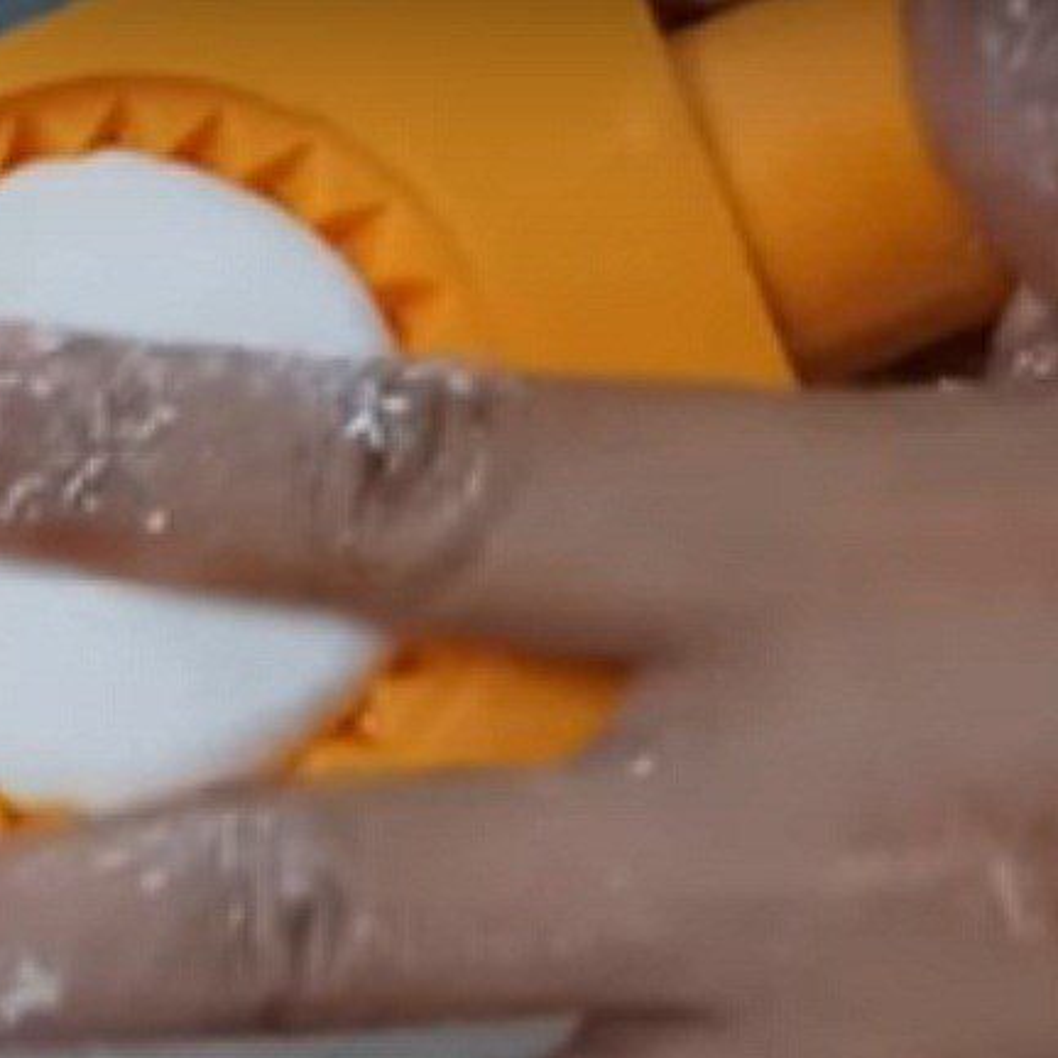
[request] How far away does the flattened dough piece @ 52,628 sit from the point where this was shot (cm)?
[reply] 41.5 centimeters
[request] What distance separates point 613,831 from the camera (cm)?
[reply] 39.9 centimeters
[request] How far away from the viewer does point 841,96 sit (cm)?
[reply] 43.4 centimeters
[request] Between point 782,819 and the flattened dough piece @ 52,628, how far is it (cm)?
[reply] 5.8 centimeters
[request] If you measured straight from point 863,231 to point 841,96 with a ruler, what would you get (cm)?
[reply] 1.1 centimeters
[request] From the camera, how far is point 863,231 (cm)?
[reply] 43.7 centimeters
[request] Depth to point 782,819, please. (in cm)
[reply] 40.2 centimeters
